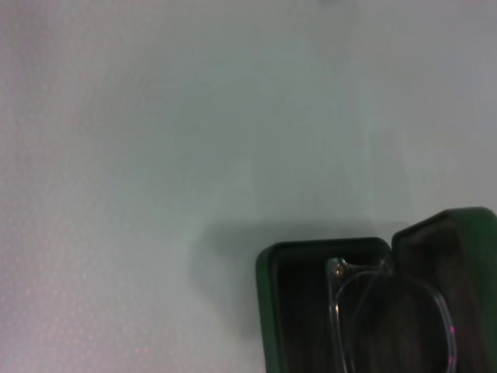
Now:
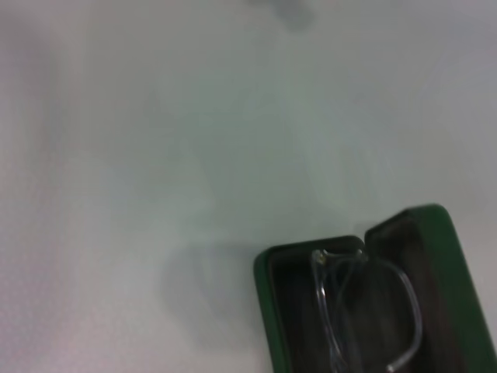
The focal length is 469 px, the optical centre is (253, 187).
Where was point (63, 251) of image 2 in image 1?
[39, 243]
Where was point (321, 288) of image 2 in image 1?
[335, 304]
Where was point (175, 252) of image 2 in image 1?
[169, 250]
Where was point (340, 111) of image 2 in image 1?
[372, 97]
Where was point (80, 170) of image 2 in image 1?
[65, 151]
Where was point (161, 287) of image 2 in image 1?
[150, 290]
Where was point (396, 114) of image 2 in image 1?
[437, 103]
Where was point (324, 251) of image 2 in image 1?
[343, 260]
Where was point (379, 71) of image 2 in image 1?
[420, 53]
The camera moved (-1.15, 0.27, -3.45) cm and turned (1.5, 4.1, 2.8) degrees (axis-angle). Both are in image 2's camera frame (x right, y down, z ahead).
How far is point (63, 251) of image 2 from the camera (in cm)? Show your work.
Match in image 1: (39, 243)
Lens distortion: small
With the camera's turn undone = (39, 243) rotated by (-1.5, -4.1, -2.8) degrees = (0, 269)
Disparity in x = 0 - 63 = -63 px
Pixels from centre = 0 - 253 = -253 px
Depth = (focal length * move right - pixels from centre * move ahead) / disparity = (469 * (-1.15) - (-253) * (-3.45)) / (-63) = (-539.35 - 872.85) / (-63) = -1412.2 / (-63) = 22.4 cm
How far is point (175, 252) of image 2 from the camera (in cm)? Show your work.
Match in image 1: (169, 250)
Lens distortion: small
With the camera's turn undone = (169, 250) rotated by (-1.5, -4.1, -2.8) degrees = (137, 269)
Disparity in x = 137 - 175 = -38 px
Pixels from centre = 137 - 253 = -116 px
Depth = (focal length * move right - pixels from centre * move ahead) / disparity = (469 * (-1.15) - (-116) * (-3.45)) / (-38) = (-539.35 - 400.2) / (-38) = -939.55 / (-38) = 24.7 cm
